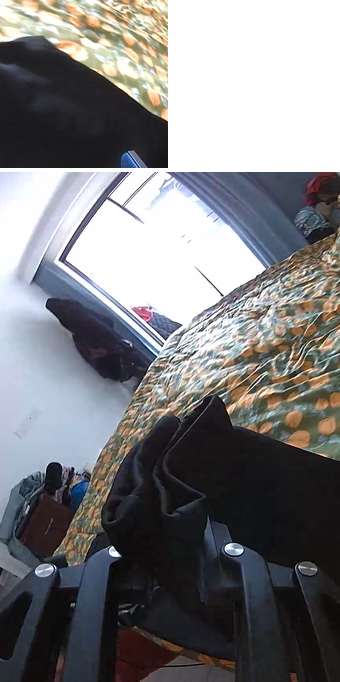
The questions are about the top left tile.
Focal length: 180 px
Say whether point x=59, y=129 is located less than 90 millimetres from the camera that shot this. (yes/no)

No.

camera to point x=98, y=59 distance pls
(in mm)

333

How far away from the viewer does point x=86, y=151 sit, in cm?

20.1

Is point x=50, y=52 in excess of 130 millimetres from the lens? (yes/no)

Yes.

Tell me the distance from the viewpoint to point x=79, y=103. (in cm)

23.1

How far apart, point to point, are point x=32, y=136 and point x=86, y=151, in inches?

2.6

